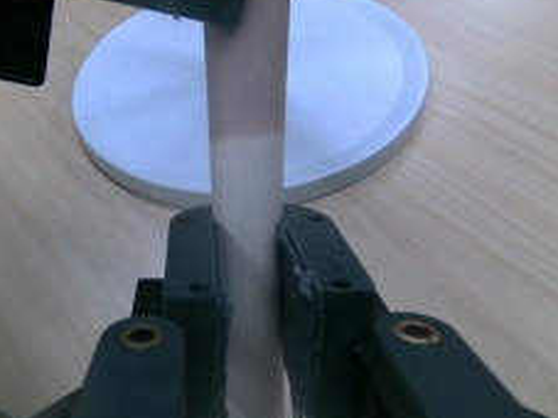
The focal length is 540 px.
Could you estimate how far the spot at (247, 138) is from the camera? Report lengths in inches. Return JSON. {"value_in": 3.3}
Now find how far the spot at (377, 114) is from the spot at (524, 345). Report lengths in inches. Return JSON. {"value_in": 5.1}
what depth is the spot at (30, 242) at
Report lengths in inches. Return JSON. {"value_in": 9.9}
